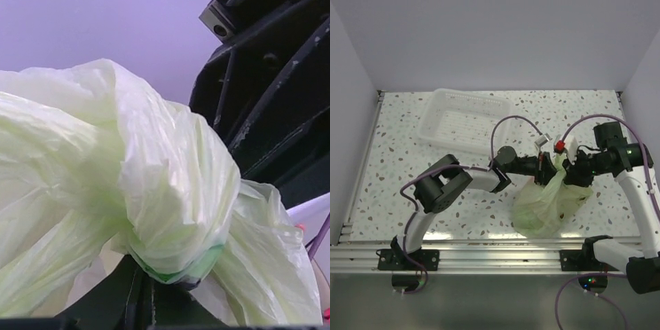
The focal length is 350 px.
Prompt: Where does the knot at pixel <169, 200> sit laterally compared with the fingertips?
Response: About 0.9 cm right, I think.

